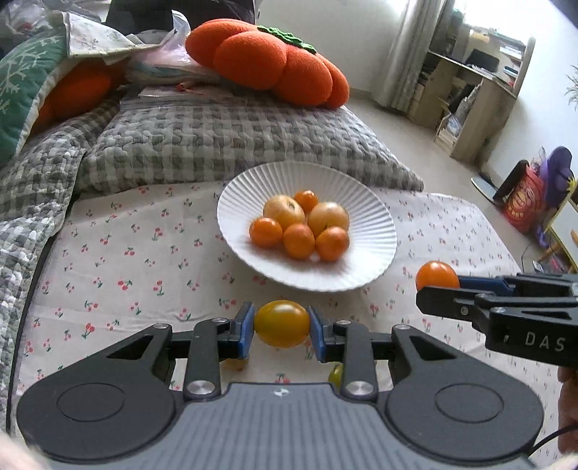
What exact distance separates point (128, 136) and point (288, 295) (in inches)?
12.90

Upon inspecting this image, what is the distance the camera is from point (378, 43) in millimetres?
1745

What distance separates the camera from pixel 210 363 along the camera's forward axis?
7.2 centimetres

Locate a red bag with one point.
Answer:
[524, 203]

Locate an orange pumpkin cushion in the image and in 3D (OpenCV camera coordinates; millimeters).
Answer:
(267, 65), at (-22, -307, 382)

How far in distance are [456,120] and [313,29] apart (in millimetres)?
1352

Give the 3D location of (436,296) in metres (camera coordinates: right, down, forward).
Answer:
(0.097, 0.031, 0.146)

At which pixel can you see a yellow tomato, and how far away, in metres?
(283, 328), 0.138 metres

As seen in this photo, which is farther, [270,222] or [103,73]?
[103,73]

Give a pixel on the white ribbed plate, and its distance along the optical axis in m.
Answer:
(376,224), 0.326 m

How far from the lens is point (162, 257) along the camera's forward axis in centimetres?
28.8

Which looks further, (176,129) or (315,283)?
(176,129)

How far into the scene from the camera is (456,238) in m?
0.404

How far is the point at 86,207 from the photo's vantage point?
1.038 feet

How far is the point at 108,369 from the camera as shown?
0.058 m

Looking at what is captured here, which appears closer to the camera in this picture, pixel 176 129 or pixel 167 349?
pixel 167 349

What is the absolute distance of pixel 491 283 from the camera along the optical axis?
0.142 m

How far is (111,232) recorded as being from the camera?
296 millimetres

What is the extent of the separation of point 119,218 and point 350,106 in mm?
2106

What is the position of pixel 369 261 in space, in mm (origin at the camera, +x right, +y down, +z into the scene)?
(97, 16, 285)

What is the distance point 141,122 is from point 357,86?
234.9 cm

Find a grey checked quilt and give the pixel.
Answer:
[217, 141]
